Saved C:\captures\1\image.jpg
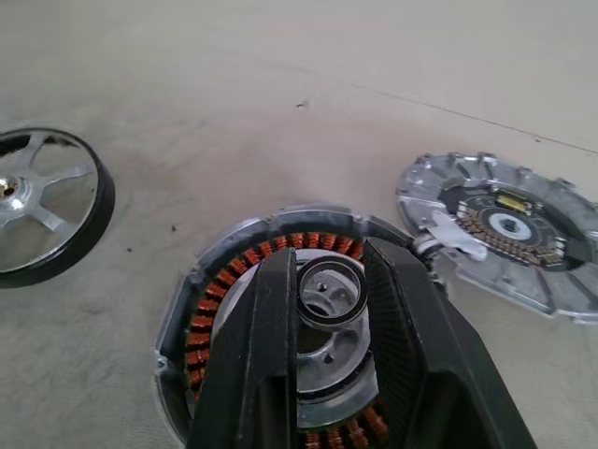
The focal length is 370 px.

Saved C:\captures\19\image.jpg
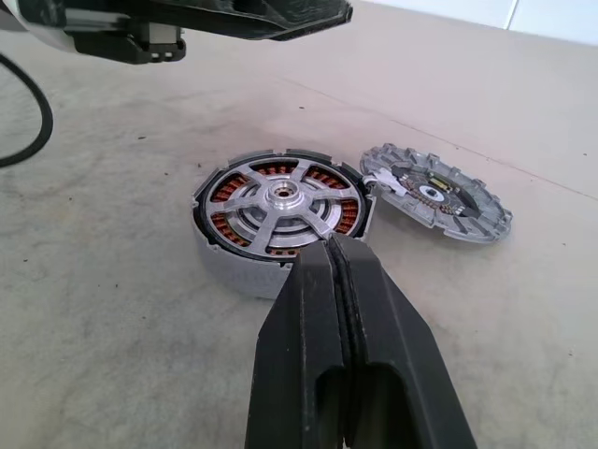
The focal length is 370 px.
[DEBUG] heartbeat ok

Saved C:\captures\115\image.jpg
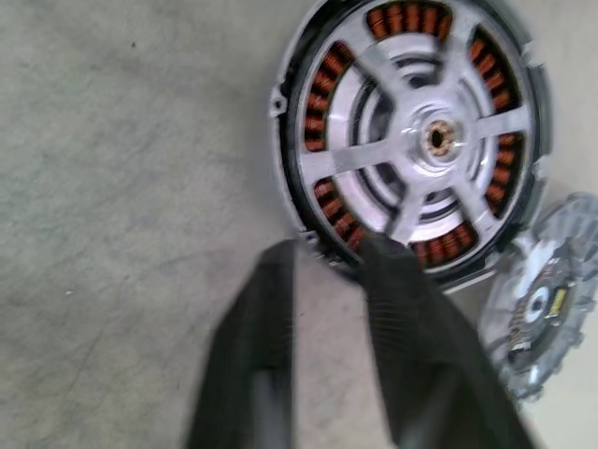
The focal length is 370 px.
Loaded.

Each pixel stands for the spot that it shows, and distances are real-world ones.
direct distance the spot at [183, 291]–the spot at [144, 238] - 0.8 in.
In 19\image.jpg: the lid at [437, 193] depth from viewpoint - 8.5 in.
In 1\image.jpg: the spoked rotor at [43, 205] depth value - 7.3 in.
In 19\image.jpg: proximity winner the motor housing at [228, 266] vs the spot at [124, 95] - The motor housing at [228, 266].
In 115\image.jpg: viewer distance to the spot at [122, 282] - 4.3 in.
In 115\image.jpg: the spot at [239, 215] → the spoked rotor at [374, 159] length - 1.8 in.
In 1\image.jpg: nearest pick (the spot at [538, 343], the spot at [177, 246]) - The spot at [538, 343].
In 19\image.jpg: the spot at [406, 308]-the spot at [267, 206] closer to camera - The spot at [406, 308].
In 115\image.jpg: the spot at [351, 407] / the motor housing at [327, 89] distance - 4.5 in.
